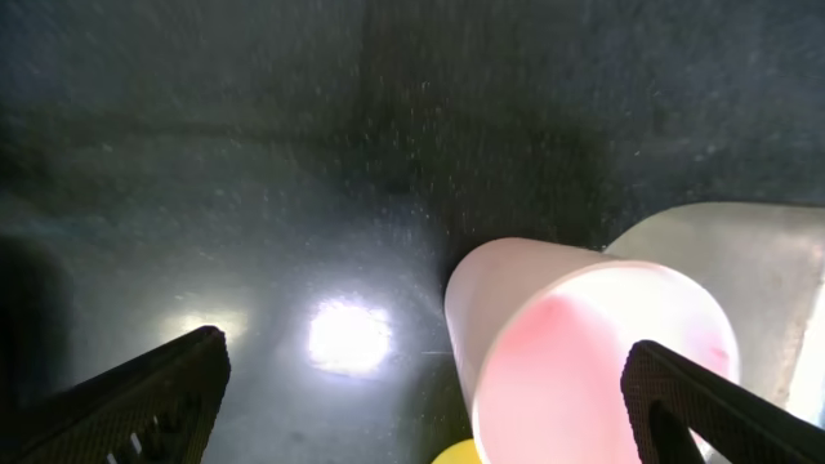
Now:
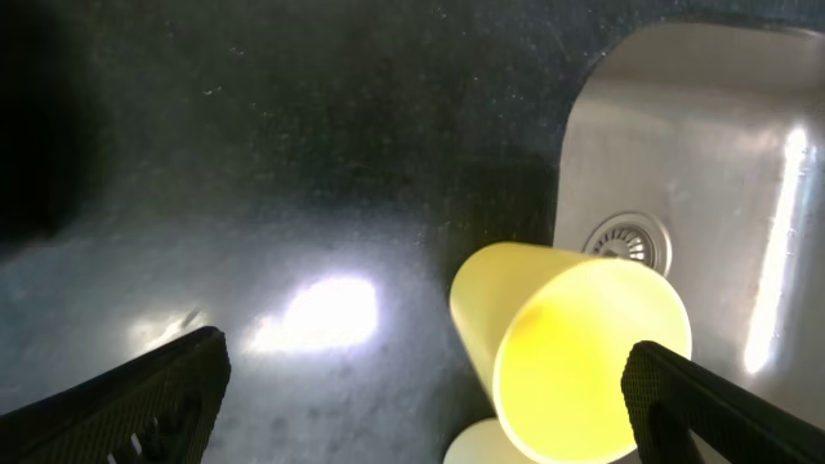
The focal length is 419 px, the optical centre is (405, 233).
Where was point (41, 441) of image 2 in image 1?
on the gripper
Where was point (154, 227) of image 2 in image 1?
hidden
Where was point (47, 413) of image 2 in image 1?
on the gripper
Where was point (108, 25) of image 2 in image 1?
[83, 240]
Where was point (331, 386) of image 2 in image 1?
out of view
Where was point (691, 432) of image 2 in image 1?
on the gripper
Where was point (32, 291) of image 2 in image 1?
out of view
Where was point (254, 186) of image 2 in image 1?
hidden
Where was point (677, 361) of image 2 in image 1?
on the gripper
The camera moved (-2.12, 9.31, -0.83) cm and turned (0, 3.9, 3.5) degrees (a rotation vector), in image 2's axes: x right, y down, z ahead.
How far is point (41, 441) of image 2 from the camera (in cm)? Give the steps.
Match in image 1: it moves with the camera, so can't triangulate
Depth ≈ 5.7 cm
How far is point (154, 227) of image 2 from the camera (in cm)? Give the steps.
Match in image 1: hidden, so can't triangulate
Depth ≈ 17.7 cm
